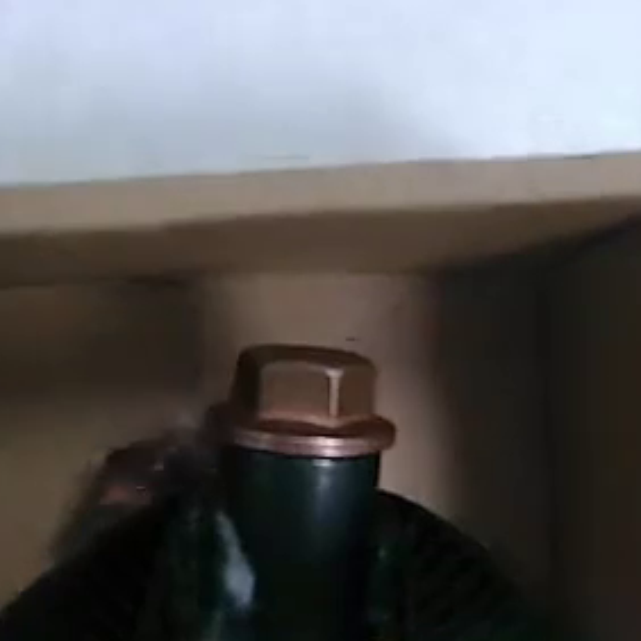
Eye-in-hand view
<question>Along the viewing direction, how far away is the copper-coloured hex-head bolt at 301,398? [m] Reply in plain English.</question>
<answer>The estimated depth of the copper-coloured hex-head bolt at 301,398 from the camera is 0.120m.</answer>
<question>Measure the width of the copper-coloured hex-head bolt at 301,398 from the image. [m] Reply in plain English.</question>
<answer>Edge to edge, the copper-coloured hex-head bolt at 301,398 spans 0.018m.</answer>
